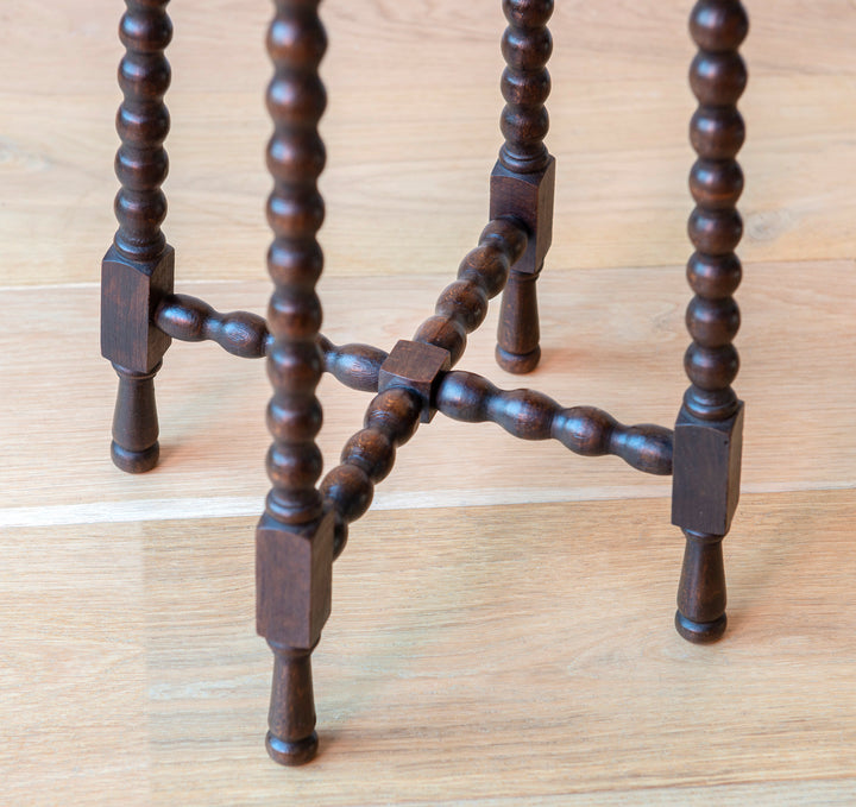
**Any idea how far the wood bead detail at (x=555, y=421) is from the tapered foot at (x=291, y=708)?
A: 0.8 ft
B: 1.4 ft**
A

